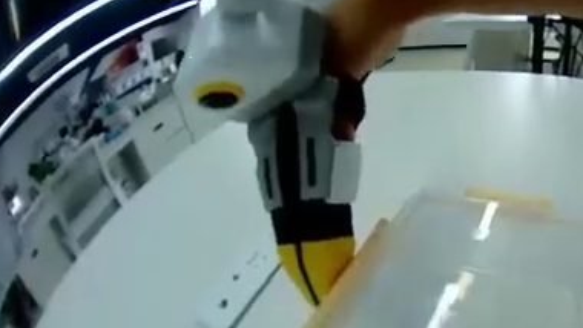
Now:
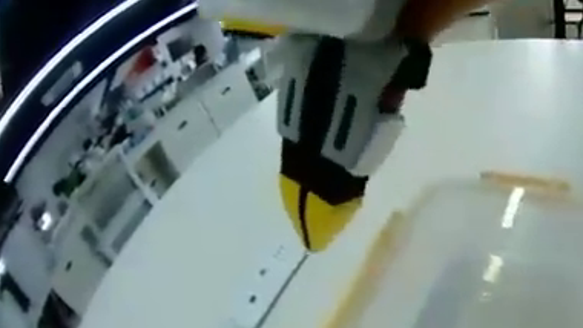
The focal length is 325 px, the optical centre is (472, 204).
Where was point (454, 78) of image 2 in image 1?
[428, 105]
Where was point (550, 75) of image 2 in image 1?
[524, 106]
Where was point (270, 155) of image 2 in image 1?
[248, 163]
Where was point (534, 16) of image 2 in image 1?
[512, 51]
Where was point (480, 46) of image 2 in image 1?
[454, 76]
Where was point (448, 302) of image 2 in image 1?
[432, 309]
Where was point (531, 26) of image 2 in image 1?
[508, 61]
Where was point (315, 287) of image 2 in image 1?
[293, 291]
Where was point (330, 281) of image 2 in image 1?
hidden
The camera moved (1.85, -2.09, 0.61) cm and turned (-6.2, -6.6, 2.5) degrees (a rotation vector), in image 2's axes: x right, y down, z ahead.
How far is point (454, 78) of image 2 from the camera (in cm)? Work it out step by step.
Same point in image 1: (428, 105)
Lens distortion: too large to triangulate
Depth by eye ≈ 55.5 cm
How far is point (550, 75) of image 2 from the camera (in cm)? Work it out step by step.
Same point in image 1: (524, 106)
Lens distortion: too large to triangulate
Depth by eye ≈ 50.7 cm
